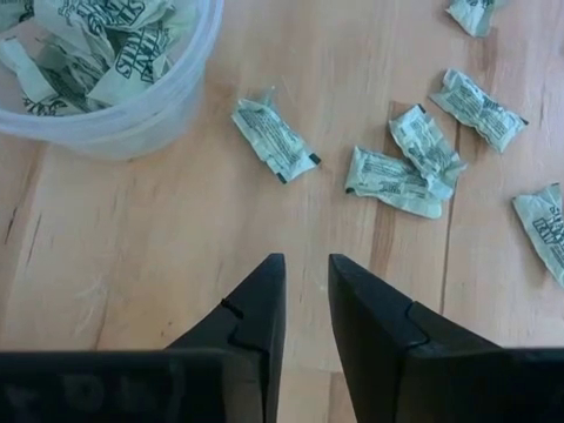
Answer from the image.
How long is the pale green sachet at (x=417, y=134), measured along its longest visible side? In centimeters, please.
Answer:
Somewhere around 5.0 centimetres.
